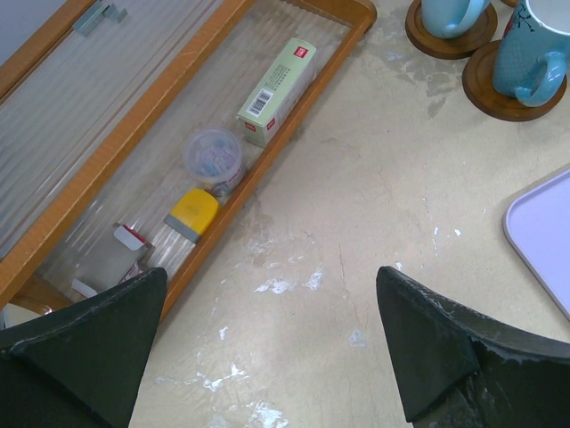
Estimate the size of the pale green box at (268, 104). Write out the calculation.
Real size: about 12.5 cm
Edges: (246, 137), (311, 44)
Apparent size = sqrt((311 - 246)^2 + (137 - 44)^2) = 113 px
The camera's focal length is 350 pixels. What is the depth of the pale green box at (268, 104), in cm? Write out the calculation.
Distance from the camera = focal length * real size / apparent size = 350 * 12.5 / 113 = 38.7 cm
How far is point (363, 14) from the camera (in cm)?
42.7
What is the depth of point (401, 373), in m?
0.118
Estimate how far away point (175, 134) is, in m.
0.431
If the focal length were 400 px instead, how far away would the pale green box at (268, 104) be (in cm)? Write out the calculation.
Distance from the camera = focal length * real size / apparent size = 400 * 12.5 / 113 = 44.2 cm
